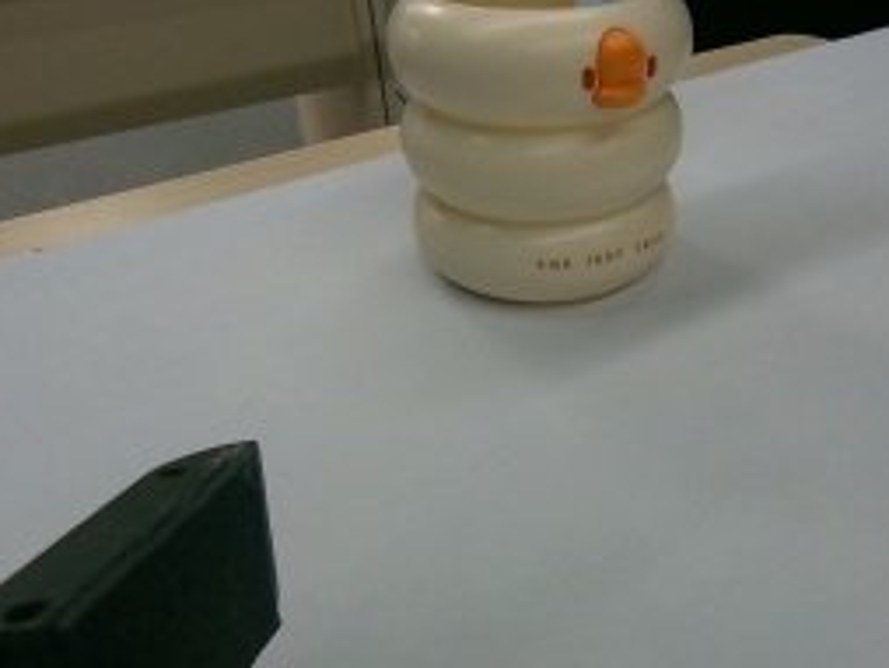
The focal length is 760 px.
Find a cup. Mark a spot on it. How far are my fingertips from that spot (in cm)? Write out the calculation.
Where the fingertips would meet: at (624, 467), depth ≈ 11.4 cm
Cup: at (544, 148), depth ≈ 24.6 cm
Forward = object depth - fingertip depth = 24.6 - 11.4 = 13.2 cm
Right of the fingertips ≈ -1.5 cm
Down from the fingertips ≈ -9.4 cm
Total distance = √(forward² + right² + down²) = √(13.2² + (-1.5)² + (-9.4)²) = 16.3 cm
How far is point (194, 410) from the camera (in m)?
0.24
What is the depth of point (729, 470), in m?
0.22
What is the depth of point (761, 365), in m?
0.26
